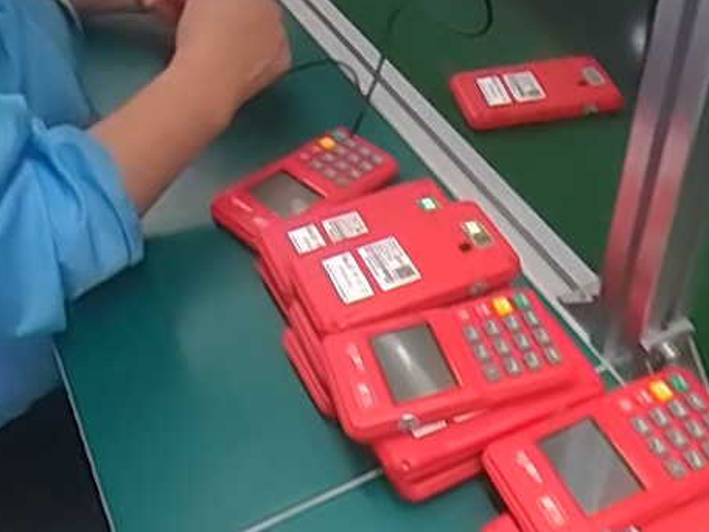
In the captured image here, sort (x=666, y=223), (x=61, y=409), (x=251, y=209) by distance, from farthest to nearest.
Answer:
(x=61, y=409) > (x=251, y=209) > (x=666, y=223)

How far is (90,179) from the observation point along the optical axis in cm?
52.7

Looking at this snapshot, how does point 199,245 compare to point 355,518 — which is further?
point 199,245

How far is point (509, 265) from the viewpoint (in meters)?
0.526

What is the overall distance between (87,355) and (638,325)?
398mm

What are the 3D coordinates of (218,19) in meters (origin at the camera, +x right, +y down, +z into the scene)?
(-0.098, -0.179, 0.643)

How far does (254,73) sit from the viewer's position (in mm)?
639

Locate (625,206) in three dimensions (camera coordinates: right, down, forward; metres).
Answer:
(0.142, -0.031, 0.450)

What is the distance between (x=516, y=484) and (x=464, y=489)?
0.040 meters

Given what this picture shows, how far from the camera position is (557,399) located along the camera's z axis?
46.6 centimetres

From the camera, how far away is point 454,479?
462 mm

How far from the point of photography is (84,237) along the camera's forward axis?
526 millimetres

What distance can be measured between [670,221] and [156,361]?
413 millimetres

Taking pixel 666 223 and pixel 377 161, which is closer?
pixel 666 223

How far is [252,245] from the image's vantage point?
0.601 meters

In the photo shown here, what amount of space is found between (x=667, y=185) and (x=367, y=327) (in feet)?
0.584

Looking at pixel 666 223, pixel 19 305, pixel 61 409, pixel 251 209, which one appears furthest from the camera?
pixel 61 409

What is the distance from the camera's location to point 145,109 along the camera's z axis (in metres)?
0.618

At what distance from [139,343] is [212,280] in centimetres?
7.9

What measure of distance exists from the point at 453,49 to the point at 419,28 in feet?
0.160

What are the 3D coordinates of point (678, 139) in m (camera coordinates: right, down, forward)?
(0.150, -0.059, 0.399)

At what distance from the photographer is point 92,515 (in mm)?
749

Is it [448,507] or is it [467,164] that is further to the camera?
[467,164]
